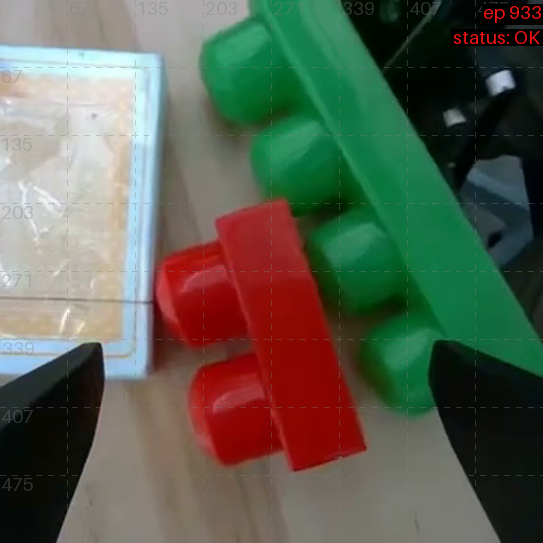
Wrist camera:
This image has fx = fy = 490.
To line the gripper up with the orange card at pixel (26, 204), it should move 6.4 cm left and 2.9 cm up.
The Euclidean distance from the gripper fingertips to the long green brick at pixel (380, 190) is 5.2 cm.
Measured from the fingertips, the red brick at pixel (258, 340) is 0.8 cm away.
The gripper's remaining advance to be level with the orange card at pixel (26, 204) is 3.2 cm.
